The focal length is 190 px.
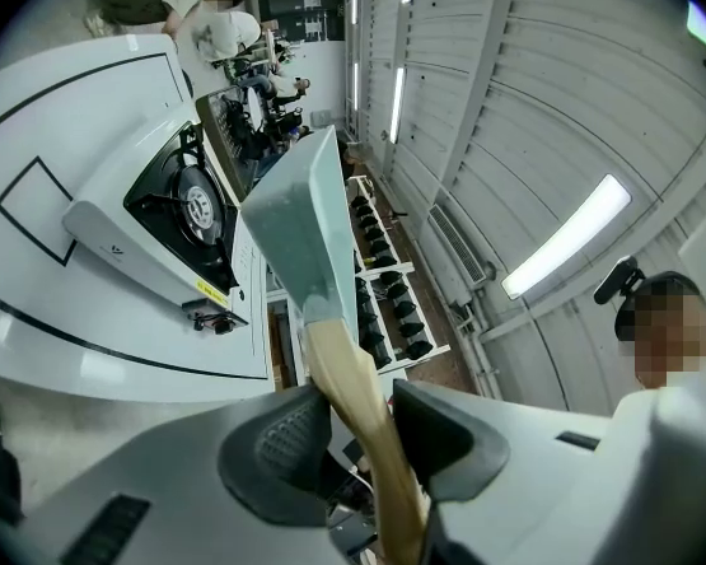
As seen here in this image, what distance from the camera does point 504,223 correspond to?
172.5 centimetres

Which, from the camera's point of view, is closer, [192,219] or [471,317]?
[192,219]

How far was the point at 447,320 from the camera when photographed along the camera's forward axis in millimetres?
2545

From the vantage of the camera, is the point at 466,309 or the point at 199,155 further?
the point at 466,309

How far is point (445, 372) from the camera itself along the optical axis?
2.218 m

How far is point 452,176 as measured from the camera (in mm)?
2224

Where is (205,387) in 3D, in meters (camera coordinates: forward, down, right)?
(0.269, 0.186, -0.267)

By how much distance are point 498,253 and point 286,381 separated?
8.990 feet

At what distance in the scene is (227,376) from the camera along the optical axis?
1.137ft

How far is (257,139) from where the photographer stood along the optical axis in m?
1.004

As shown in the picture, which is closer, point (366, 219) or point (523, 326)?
point (523, 326)

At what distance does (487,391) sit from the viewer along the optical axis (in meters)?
1.830

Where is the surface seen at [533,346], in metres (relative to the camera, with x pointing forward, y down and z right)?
(1.541, 0.678, 1.953)

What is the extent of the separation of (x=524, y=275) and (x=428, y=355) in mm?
1113

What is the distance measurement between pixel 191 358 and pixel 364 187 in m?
3.285

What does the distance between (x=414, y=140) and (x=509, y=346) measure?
3573 millimetres

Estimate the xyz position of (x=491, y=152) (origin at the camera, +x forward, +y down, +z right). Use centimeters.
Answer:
(159.7, -144.6, 149.7)

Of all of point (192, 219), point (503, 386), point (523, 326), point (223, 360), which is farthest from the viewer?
point (503, 386)

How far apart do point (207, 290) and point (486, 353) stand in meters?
3.064

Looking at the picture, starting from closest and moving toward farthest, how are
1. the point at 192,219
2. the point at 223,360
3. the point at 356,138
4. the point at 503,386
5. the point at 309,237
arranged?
1. the point at 309,237
2. the point at 192,219
3. the point at 223,360
4. the point at 503,386
5. the point at 356,138

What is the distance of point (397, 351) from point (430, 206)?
6.904 ft

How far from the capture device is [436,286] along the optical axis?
104.73 inches

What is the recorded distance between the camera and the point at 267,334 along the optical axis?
2.106 feet
